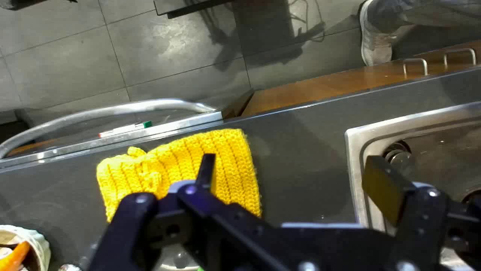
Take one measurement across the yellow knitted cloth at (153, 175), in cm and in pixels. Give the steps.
True size ≈ 27.4 cm
Edge pixels: (97, 178), (254, 172)
Apparent size = sqrt((254 - 97)^2 + (178 - 172)^2) = 157 px
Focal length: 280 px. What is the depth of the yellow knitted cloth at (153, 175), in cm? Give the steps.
Distance from the camera = focal length * true size / apparent size = 280 * 27.4 / 157 = 48.9 cm
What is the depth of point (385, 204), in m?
0.139
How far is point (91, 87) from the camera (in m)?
1.404
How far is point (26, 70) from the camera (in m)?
1.454
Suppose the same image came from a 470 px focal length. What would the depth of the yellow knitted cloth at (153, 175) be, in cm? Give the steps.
Distance from the camera = focal length * true size / apparent size = 470 * 27.4 / 157 = 82.0 cm
